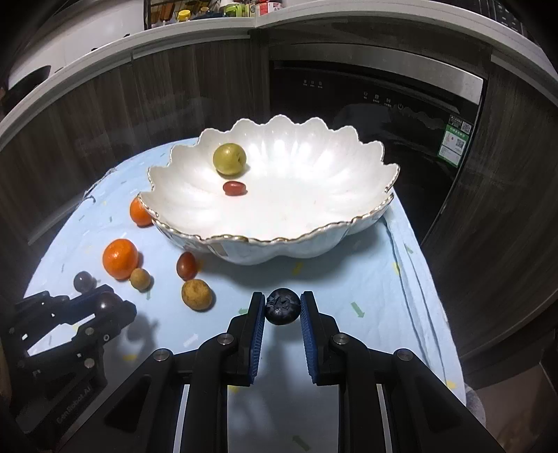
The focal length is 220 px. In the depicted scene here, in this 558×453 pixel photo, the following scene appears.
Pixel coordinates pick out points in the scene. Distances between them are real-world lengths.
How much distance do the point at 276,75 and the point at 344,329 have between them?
68.1 centimetres

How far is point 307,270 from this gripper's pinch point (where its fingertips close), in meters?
0.068

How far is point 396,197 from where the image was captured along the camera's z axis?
0.261 metres

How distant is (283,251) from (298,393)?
0.336ft

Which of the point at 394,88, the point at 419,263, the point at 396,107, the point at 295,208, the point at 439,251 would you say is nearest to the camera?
the point at 419,263

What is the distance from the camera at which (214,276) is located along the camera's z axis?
0.636 ft

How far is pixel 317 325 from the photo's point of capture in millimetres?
87

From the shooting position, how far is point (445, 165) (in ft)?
0.917

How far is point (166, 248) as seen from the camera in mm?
219

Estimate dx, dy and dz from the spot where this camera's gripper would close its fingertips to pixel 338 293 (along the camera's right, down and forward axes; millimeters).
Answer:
(47, 9, 44)

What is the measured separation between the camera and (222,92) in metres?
0.534

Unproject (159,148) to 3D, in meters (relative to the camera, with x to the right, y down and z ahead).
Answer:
(-0.300, -0.228, 0.433)

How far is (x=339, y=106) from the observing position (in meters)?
0.416

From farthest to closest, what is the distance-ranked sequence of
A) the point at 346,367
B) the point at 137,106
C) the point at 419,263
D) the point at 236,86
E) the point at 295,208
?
the point at 236,86 > the point at 137,106 > the point at 295,208 > the point at 419,263 > the point at 346,367

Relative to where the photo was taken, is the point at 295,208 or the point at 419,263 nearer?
the point at 419,263

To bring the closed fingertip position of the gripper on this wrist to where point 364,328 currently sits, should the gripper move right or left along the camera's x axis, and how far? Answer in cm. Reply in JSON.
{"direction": "right", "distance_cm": 6.5}

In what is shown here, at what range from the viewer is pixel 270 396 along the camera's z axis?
0.120m

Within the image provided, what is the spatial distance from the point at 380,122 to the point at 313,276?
14.30 inches

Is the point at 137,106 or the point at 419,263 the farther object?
the point at 137,106

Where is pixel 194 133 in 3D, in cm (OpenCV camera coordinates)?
(-27.0, -33.7, 57.6)

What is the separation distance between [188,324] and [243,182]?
7.96 inches

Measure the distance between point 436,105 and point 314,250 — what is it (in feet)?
1.132

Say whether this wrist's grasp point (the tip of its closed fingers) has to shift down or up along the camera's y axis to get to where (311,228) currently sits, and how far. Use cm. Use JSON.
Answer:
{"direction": "up", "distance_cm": 4.8}

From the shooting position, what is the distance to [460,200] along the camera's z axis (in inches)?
11.06

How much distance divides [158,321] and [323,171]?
27.2cm

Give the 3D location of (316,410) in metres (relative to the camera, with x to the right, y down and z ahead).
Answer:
(0.024, 0.116, 0.110)

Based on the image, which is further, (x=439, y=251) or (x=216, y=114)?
(x=216, y=114)
